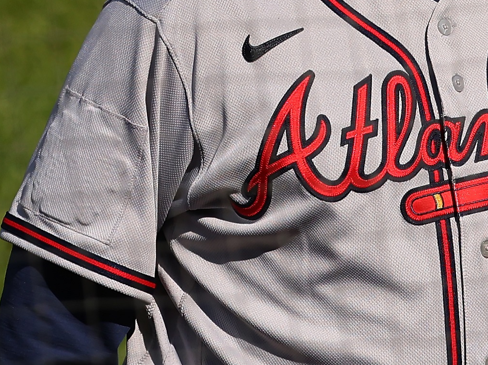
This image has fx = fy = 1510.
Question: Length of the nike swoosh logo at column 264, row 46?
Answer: Roughly 0.06 m at its longest.

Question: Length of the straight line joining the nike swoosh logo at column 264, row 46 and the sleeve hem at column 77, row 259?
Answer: Roughly 0.27 m in a straight line.

